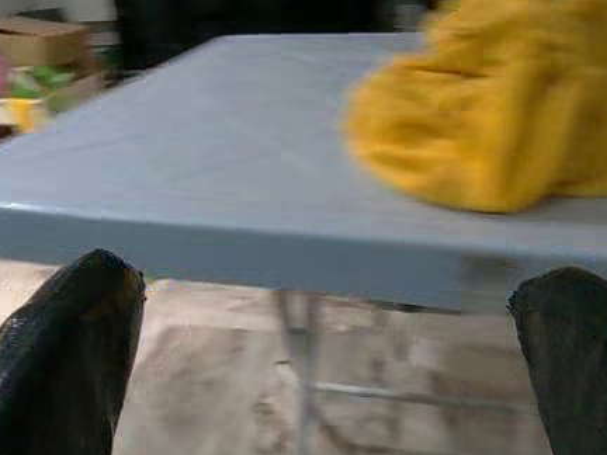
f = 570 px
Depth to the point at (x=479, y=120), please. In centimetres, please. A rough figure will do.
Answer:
35 centimetres
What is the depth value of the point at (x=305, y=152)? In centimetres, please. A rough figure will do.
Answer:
42 centimetres
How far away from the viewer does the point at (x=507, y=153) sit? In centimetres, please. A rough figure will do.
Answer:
33 centimetres
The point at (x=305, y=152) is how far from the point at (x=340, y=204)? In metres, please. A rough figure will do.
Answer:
0.09 metres
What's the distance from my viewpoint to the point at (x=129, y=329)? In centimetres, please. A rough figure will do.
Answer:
9 centimetres
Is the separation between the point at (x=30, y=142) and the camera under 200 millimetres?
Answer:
no
